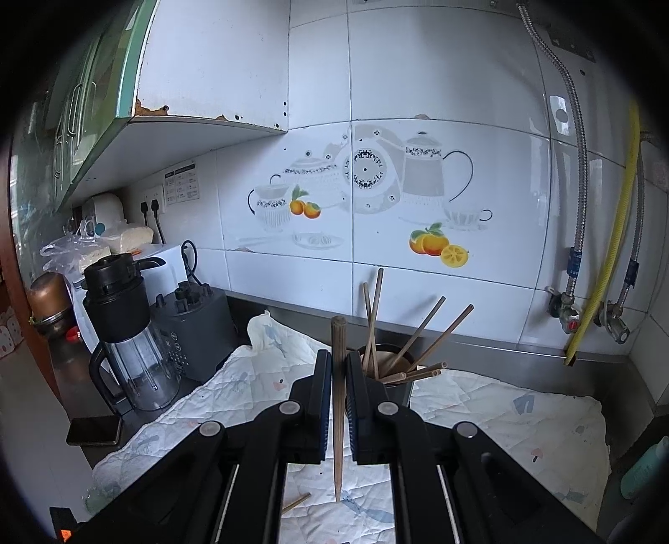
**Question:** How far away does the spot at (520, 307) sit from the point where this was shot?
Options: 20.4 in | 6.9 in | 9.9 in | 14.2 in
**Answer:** 14.2 in

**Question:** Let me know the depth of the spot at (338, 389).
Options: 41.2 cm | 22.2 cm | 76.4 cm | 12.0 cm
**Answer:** 12.0 cm

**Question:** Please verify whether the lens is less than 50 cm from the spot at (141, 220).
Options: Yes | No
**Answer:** No

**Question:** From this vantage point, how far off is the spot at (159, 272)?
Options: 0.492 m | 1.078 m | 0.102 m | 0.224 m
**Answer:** 0.492 m

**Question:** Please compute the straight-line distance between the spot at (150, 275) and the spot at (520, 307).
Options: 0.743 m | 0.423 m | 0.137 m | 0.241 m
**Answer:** 0.743 m

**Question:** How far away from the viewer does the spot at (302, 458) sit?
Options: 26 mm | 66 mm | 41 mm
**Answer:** 66 mm

